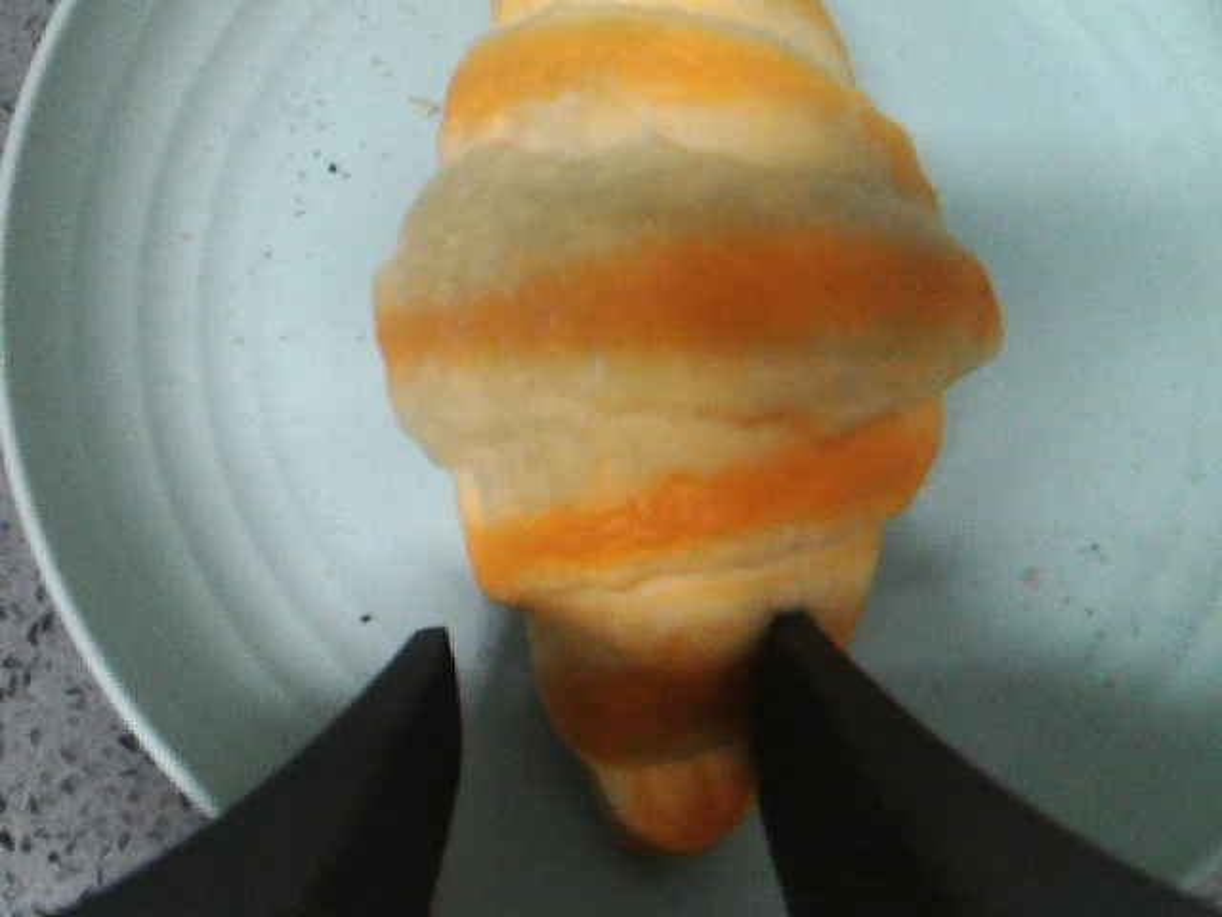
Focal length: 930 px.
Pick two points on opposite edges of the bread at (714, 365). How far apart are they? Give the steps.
Real size ~ 7.1 cm
Endpoints: (460, 499), (956, 239)
Size in pixels = sqrt((956 - 460)**2 + (499 - 239)**2) = 560 px
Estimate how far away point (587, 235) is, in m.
0.108
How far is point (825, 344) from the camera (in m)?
0.106
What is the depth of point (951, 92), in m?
0.168
